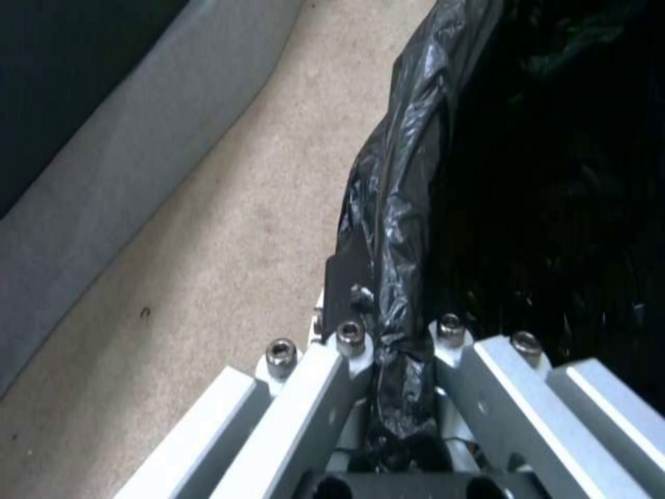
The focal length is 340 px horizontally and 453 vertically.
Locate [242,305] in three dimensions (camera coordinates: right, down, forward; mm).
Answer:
(-128, 58, 486)

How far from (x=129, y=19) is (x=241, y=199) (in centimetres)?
25.0

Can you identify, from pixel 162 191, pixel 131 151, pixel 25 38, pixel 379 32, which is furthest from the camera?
pixel 379 32

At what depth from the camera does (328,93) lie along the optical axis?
674mm

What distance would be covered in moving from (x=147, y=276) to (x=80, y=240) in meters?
0.11

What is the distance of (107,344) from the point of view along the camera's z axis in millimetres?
513

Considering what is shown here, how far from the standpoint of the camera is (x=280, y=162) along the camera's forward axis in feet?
2.00

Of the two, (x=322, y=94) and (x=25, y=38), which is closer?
(x=25, y=38)

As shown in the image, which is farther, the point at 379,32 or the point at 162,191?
the point at 379,32

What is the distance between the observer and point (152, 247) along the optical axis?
58.7cm

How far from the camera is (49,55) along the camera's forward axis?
396 millimetres

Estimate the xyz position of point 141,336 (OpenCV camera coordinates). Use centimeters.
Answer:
(-28.7, 9.5, 50.5)

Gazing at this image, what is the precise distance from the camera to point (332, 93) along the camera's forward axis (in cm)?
66.9

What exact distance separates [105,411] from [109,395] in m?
0.02

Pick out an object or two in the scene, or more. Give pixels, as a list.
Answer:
- black bag [409,172]

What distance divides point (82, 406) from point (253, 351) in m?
0.26

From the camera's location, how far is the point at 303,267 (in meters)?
0.49

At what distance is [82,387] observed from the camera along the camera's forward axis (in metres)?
0.49
